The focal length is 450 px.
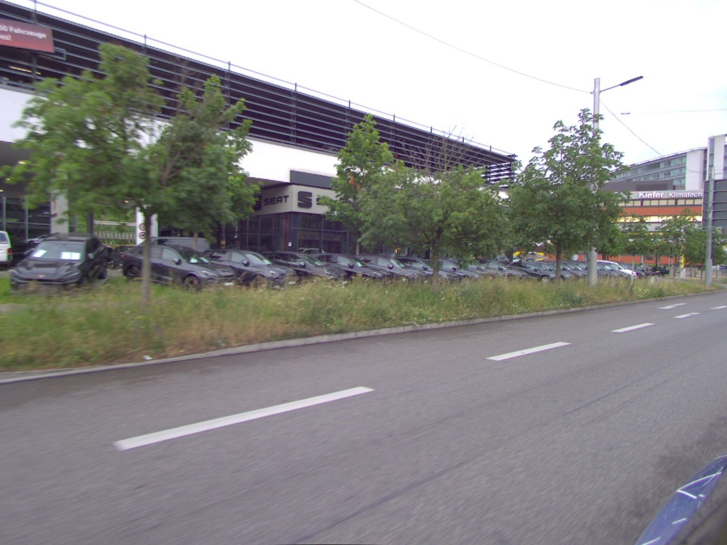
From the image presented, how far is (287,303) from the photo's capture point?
31.9 ft

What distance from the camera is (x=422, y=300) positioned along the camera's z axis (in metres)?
13.8

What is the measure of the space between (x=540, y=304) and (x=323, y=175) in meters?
20.7

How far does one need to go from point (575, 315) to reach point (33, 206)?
15737mm

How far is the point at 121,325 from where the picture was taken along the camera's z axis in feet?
24.8

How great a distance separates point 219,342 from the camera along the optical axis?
321 inches

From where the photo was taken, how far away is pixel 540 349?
8900mm

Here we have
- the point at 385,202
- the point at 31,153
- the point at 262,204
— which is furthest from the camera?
the point at 262,204

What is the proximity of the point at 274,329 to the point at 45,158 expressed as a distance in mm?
4919

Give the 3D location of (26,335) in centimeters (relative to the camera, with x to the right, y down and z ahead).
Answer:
(-529, 95, 670)

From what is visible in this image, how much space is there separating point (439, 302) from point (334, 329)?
16.3 feet

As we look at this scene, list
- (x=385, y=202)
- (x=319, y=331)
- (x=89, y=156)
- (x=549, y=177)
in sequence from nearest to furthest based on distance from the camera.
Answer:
1. (x=89, y=156)
2. (x=319, y=331)
3. (x=385, y=202)
4. (x=549, y=177)

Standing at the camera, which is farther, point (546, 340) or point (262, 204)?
point (262, 204)

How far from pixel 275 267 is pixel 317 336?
8435 millimetres

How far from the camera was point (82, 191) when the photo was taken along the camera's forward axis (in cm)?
698

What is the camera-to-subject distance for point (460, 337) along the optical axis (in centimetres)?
1045

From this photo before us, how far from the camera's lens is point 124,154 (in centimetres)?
695

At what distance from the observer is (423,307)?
1341 cm

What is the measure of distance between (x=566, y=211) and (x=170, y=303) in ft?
55.4

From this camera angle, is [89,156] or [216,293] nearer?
[89,156]

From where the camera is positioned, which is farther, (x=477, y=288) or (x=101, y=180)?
(x=477, y=288)

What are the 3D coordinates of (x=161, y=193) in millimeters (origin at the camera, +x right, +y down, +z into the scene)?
(-3625, -1368, 7828)

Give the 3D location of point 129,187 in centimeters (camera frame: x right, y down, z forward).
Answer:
(-398, -139, 738)
